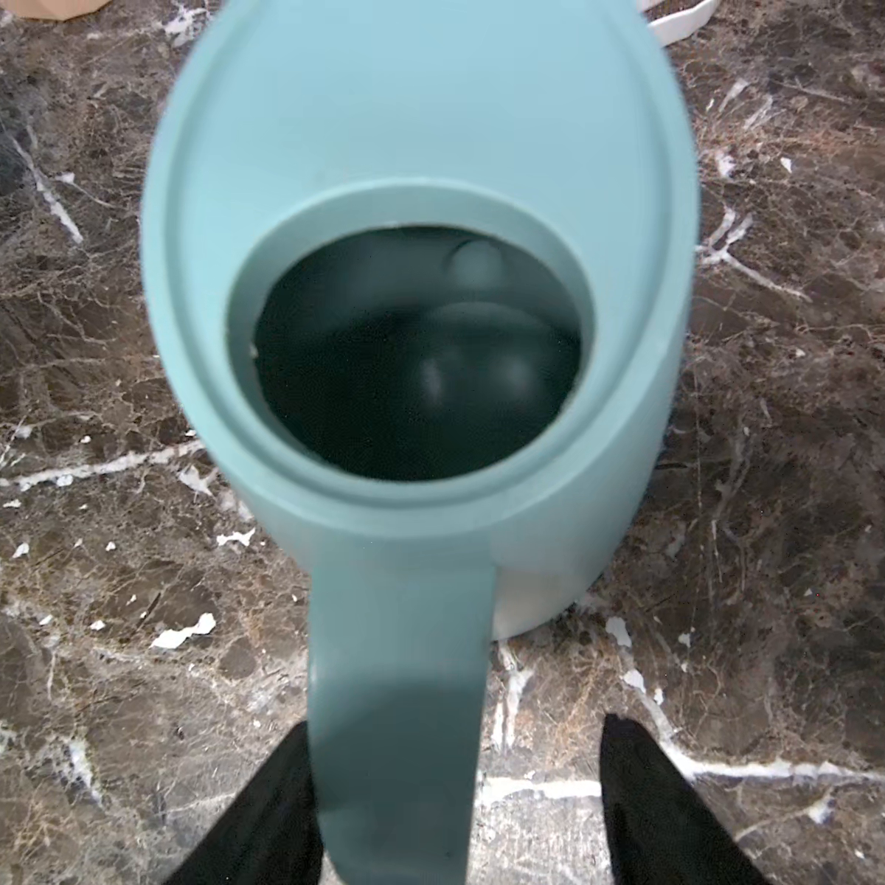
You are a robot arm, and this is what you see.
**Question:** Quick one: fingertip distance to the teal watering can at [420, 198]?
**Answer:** approximately 89 millimeters

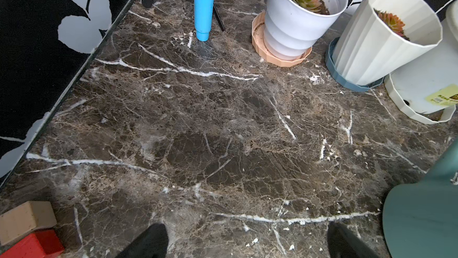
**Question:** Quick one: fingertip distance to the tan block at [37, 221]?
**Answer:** approximately 254 millimeters

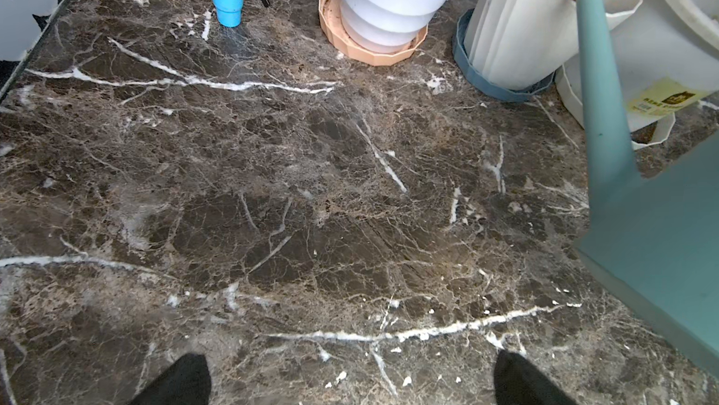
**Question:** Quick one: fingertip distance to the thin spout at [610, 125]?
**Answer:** approximately 196 millimeters

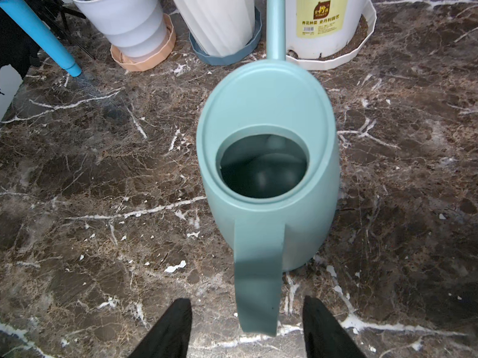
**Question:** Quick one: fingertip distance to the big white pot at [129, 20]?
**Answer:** approximately 416 millimeters

